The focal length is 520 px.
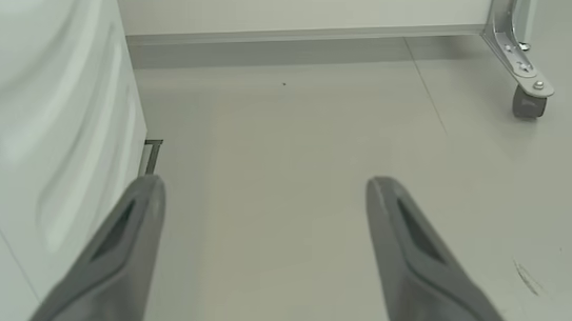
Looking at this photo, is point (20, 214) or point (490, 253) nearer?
point (20, 214)

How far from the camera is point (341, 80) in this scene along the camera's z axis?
0.94 metres

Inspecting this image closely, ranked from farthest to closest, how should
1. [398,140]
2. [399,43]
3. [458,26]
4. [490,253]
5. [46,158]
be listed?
1. [399,43]
2. [458,26]
3. [398,140]
4. [490,253]
5. [46,158]

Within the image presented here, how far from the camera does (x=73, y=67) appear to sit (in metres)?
0.48

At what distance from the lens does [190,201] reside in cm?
70.3

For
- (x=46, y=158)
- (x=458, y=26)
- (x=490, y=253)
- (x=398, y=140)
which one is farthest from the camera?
(x=458, y=26)

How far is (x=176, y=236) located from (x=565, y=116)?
0.63m

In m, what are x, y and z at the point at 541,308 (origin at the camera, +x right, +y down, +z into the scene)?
(0.277, 0.162, 0.577)

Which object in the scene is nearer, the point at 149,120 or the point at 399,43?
the point at 149,120

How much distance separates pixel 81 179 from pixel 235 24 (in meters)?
0.48

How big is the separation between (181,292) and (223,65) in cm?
51.8

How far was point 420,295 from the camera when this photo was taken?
3.23 inches

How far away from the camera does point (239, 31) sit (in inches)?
35.05

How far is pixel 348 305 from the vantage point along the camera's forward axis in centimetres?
57.6

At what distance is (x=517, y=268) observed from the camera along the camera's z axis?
0.62 m

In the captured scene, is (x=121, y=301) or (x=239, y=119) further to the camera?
(x=239, y=119)

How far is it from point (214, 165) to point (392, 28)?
39.6 cm

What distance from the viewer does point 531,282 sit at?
0.60 meters

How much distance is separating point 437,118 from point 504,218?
0.22 meters

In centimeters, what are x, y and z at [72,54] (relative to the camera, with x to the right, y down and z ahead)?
(-20.7, -10.3, 48.6)

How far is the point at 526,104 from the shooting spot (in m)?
0.81

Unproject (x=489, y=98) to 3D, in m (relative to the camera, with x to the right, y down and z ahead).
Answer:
(0.332, -0.103, 0.888)

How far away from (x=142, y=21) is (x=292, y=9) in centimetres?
25.1
